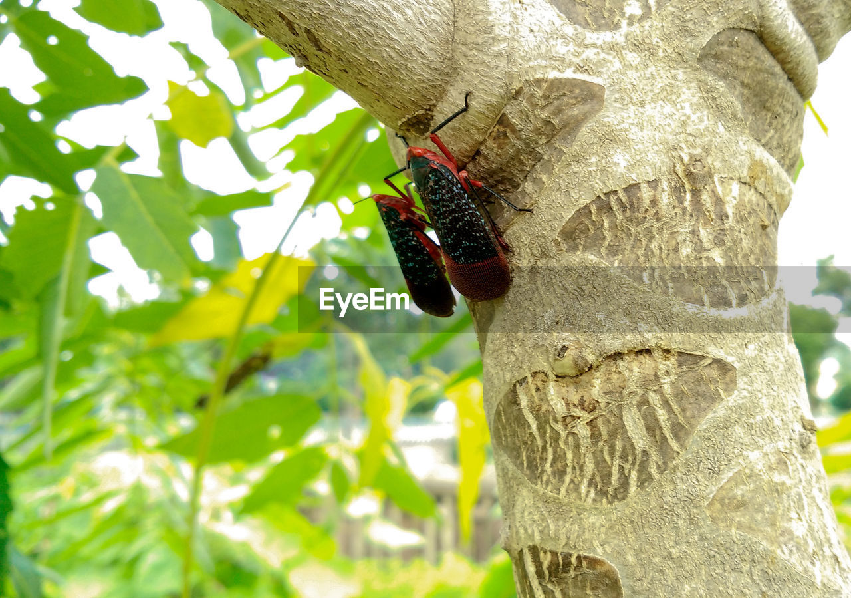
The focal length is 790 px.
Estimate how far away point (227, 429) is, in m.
0.28
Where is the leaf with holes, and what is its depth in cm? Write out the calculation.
Location: (147, 221)
Edge pixels: (102, 167), (190, 273)
Size in the image = √((190 - 102)² + (273 - 167)²) = 138 px
True size ≈ 4.0 cm
Distance from the camera = focal length × true size / size in the image = 790 × 4.0 / 138 = 22.9 cm
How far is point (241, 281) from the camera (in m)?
0.30
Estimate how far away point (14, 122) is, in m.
0.22
